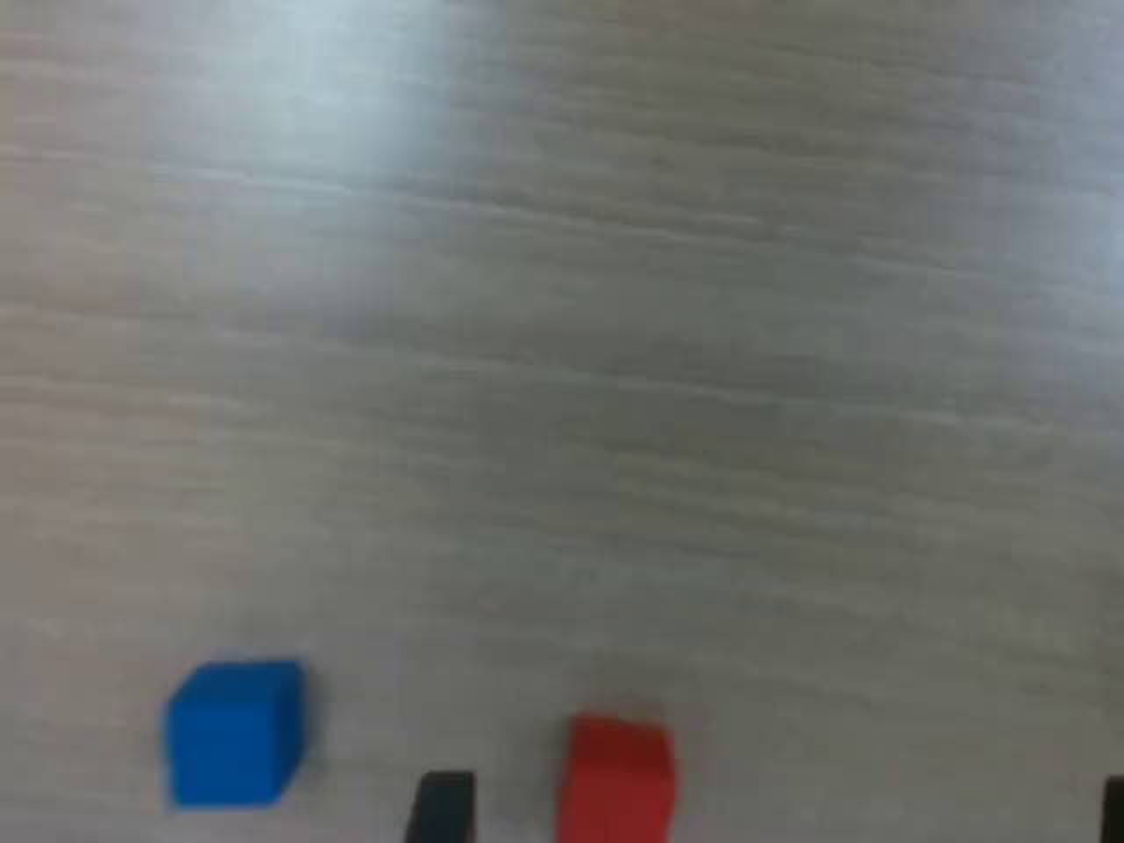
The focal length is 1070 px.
| the blue cube at pixel (236, 731)_width | 37 mm |
| the red cube at pixel (617, 773) depth (from camera) | 248 mm |
